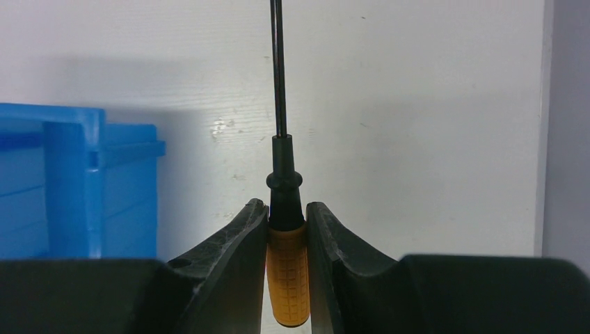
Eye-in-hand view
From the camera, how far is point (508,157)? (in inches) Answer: Close to 12.3 in.
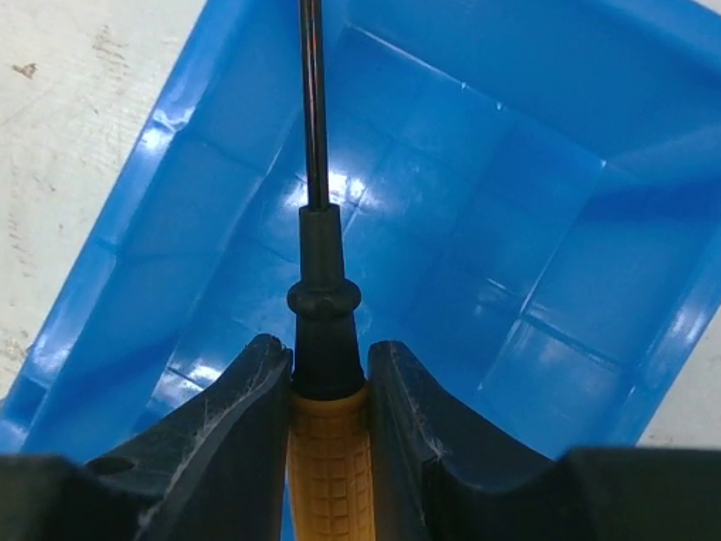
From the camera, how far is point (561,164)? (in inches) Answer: Close to 10.4 in.
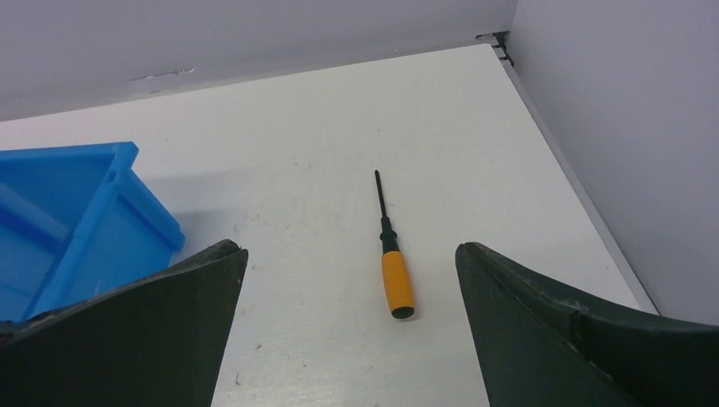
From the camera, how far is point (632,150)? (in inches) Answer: Close to 12.7 in.
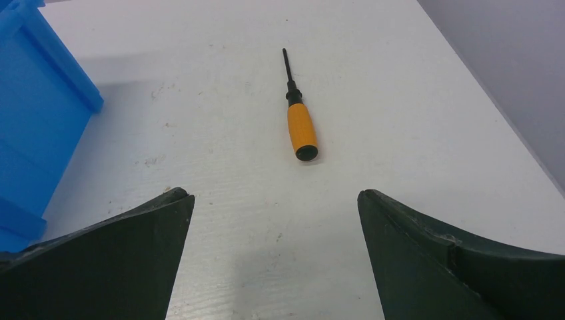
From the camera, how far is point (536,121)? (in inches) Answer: Close to 10.8 in.
